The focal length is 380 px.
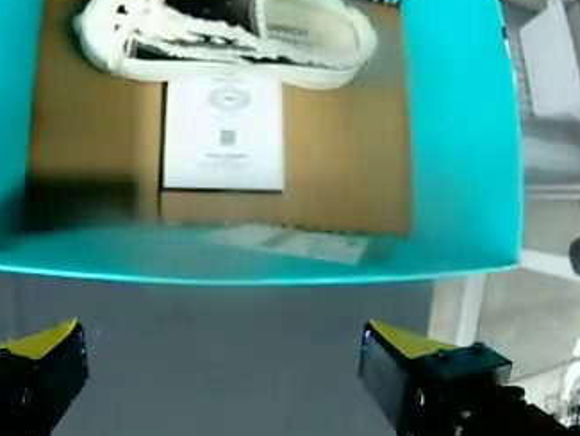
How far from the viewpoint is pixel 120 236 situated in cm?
27.8

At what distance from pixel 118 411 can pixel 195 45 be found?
0.370 metres

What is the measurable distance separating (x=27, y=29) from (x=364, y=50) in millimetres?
322

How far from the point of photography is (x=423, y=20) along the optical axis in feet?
1.038

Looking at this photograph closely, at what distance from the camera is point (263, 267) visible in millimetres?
214

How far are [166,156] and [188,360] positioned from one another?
0.201 m

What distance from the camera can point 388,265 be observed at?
23.3 cm

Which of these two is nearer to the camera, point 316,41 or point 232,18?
point 232,18

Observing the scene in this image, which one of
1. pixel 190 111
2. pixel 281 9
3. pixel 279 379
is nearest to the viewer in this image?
pixel 281 9

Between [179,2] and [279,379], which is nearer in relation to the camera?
[179,2]

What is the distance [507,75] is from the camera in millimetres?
224

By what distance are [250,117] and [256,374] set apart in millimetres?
254

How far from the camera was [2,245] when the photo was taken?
0.214 m

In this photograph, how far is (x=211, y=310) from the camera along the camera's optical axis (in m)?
0.349

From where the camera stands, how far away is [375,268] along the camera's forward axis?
222mm

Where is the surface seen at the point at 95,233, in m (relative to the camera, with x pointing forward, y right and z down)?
(0.289, -0.163, 0.014)

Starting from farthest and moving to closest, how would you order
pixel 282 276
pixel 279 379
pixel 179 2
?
1. pixel 279 379
2. pixel 179 2
3. pixel 282 276

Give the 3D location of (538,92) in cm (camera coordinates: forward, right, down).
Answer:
(110.0, 92.3, -42.7)

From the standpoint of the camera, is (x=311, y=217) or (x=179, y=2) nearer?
(x=179, y=2)

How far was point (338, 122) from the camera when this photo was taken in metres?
0.355

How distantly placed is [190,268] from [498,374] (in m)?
0.166

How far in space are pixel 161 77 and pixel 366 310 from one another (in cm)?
30.3

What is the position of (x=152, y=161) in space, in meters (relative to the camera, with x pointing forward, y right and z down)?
(0.329, -0.126, -0.052)
